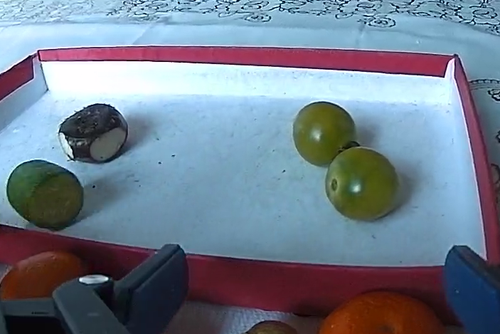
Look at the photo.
Query: If a tool must reach the green chunk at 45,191 from the side facing the green tomato at 360,182, is that right or left, from the camera's view?
Result: right
Query: For someone standing in front of the camera and facing it, is the green tomato at 360,182 to their left or right?
Result: left
Query: If only the left half of the picture were blacked out, would the green chunk be mostly blacked out too?
Result: yes
